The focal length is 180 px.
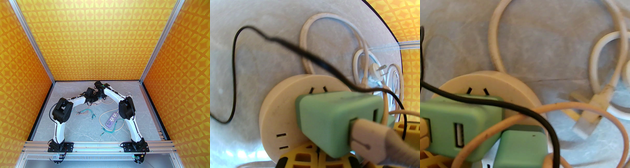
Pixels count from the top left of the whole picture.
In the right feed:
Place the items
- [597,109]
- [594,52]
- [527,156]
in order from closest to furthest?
1. [527,156]
2. [597,109]
3. [594,52]

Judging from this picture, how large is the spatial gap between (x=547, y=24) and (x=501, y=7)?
0.044 metres

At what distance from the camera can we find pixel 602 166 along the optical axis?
0.517 feet

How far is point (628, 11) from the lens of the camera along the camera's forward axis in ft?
0.485

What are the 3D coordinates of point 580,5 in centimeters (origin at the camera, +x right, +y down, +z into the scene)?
(5.4, -7.5, 14.7)

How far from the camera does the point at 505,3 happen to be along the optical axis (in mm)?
144

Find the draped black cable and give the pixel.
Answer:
[528, 114]

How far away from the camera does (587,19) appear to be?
0.148m

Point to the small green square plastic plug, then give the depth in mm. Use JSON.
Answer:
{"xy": [519, 161], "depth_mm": 68}

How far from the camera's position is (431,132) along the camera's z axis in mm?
74

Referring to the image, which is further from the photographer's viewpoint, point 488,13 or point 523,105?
point 488,13

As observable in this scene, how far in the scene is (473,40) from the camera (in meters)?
0.148

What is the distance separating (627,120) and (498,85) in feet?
0.449

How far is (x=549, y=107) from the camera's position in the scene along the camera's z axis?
106mm

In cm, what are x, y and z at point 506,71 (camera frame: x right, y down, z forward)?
(-1.6, -1.1, 15.0)

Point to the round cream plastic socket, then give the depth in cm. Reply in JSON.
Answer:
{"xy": [513, 86], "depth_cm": 11.3}

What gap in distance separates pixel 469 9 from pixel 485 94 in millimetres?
87

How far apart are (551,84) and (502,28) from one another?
0.066 meters

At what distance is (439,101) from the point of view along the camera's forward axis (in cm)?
8.2

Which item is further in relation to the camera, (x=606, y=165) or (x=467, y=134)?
(x=606, y=165)
